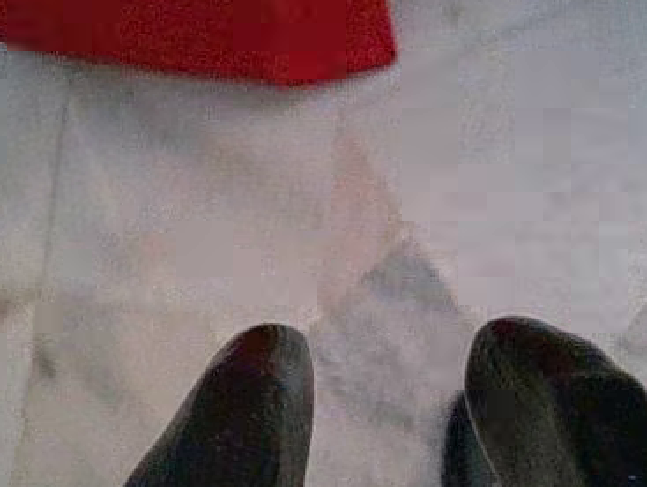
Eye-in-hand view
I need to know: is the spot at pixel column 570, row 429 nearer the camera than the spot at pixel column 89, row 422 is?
yes
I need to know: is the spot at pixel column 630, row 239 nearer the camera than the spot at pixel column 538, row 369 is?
no
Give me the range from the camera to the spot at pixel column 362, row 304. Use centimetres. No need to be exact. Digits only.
63
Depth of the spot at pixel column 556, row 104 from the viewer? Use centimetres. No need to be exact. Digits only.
63
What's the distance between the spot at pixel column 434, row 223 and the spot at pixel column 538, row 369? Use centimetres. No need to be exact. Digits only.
56
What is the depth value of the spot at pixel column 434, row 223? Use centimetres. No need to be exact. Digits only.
63
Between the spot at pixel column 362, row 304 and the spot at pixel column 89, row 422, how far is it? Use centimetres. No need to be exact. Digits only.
28
